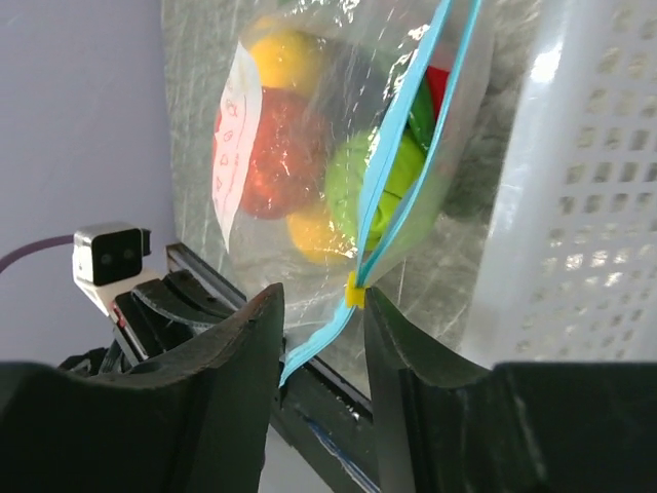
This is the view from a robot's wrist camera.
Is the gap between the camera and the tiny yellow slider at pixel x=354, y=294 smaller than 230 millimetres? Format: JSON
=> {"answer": true}
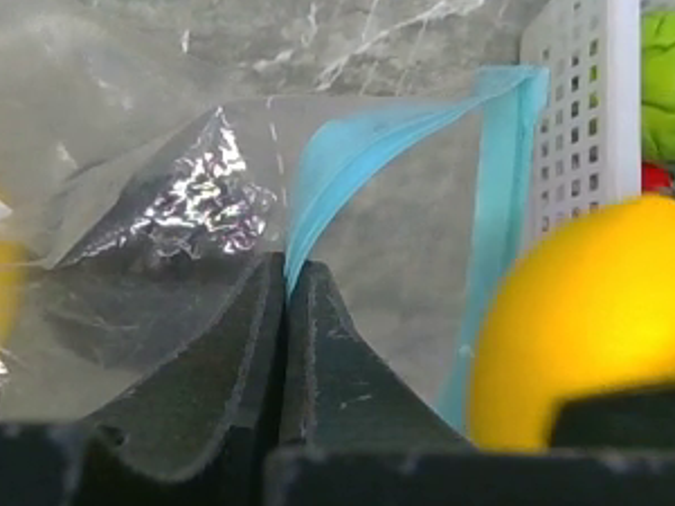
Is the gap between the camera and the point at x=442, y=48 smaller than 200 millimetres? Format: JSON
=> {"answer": false}
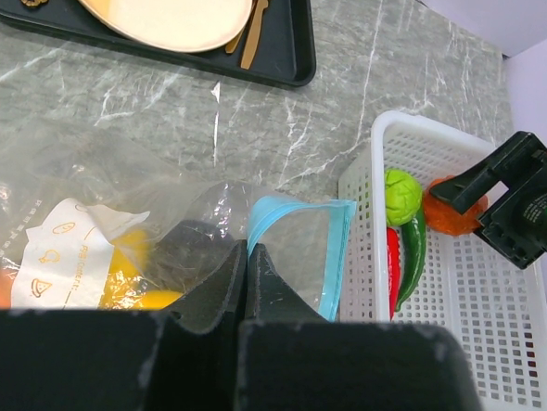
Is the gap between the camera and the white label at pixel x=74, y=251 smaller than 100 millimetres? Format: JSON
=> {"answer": false}
